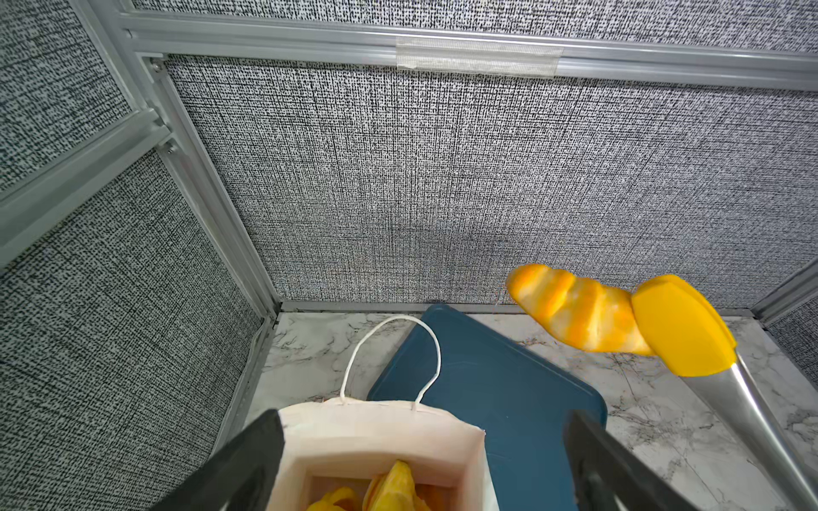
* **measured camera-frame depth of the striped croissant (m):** 0.225
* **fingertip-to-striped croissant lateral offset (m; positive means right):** 0.133
